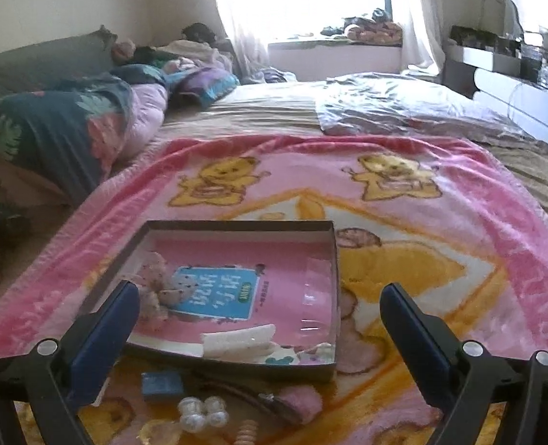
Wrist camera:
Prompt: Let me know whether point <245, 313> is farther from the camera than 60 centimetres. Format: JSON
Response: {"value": false}

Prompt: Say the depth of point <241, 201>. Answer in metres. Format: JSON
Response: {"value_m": 0.56}

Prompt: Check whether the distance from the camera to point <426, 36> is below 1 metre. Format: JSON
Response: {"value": false}

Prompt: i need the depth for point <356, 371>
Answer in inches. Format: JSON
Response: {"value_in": 11}

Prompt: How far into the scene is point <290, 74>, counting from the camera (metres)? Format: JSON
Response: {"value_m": 2.41}

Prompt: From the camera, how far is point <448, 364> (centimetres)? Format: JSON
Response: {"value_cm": 7}

